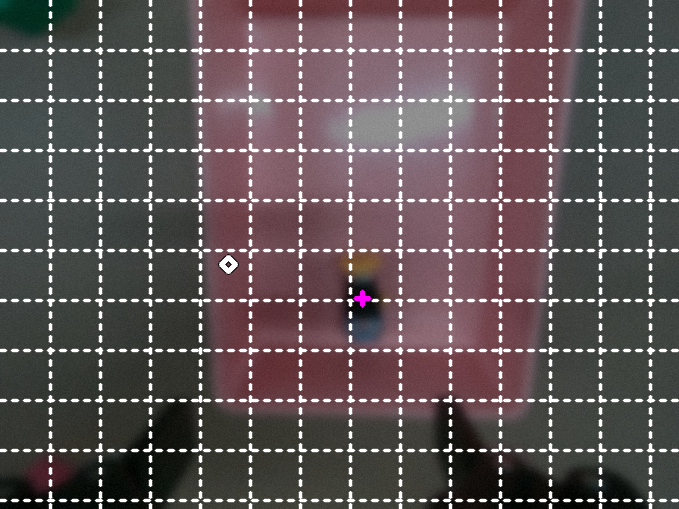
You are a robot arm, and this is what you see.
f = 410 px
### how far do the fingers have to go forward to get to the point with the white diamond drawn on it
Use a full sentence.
To be level with the point with the white diamond drawn on it, the gripper must still advance 171 mm.

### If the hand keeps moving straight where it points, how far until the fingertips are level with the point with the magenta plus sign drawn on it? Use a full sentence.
Along the gripper's pointing direction, the point with the magenta plus sign drawn on it lies ahead of the fingertips by 205 mm.

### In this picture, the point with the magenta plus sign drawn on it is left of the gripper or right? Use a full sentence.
To grasp the point with the magenta plus sign drawn on it, the jaws have to slide right.

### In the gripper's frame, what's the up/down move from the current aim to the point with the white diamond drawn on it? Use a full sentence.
Viewed through the wrist-mounted camera, the point with the white diamond drawn on it is displaced vertically from the gripper's boresight by 34 mm up.

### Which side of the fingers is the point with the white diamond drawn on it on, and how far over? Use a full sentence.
The lateral offset of the point with the white diamond drawn on it from the gripper fingertips is 78 mm left.

